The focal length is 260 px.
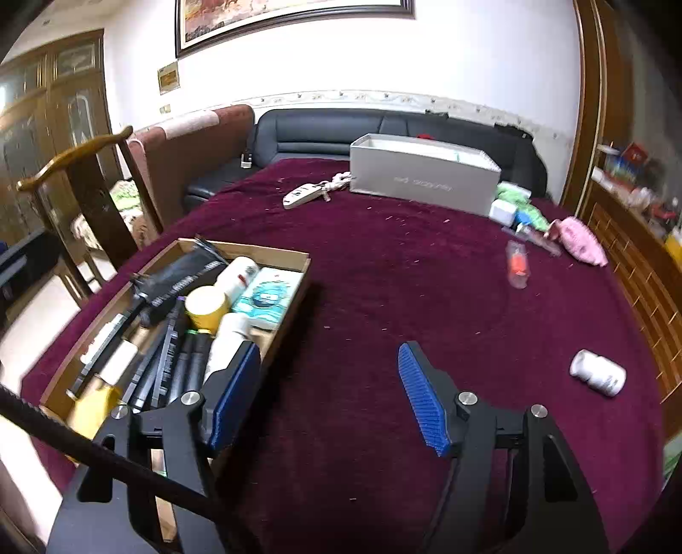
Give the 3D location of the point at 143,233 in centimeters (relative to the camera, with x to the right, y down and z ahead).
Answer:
(-112.3, -28.7, 129.6)

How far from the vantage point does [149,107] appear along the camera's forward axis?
1734 millimetres

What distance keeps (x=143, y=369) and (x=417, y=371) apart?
238 mm

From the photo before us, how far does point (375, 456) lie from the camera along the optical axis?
6.42 inches

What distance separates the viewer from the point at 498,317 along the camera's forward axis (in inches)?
10.22

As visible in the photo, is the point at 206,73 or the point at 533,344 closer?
the point at 533,344

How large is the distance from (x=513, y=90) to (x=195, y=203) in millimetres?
2043

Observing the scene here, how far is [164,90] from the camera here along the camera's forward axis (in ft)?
5.237

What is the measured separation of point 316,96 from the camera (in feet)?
4.759

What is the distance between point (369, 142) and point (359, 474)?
634mm

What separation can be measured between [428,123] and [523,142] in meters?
0.598

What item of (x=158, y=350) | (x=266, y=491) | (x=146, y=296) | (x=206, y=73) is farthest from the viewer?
(x=206, y=73)

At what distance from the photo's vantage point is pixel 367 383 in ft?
0.697

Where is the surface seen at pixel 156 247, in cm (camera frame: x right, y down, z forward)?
(-28.9, -5.5, 37.3)

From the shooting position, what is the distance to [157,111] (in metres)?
1.751

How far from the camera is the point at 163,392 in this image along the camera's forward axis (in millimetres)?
175

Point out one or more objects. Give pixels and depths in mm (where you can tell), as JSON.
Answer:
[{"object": "white key fob", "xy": [300, 196], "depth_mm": 470}, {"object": "grey box", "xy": [421, 172], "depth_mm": 433}, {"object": "orange lighter", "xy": [516, 264], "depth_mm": 316}, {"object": "loose white pill bottle", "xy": [599, 373]}, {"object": "pink cloth", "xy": [582, 240]}]

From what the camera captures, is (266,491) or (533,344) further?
(533,344)
